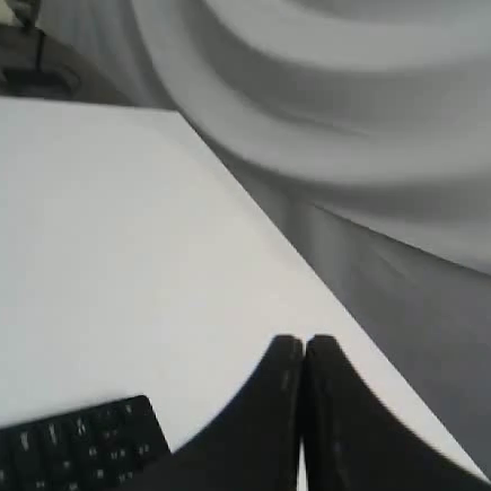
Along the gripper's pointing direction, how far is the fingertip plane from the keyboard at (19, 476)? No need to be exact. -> 20 cm in the pointing direction.
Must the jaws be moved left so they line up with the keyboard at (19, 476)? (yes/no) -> Yes
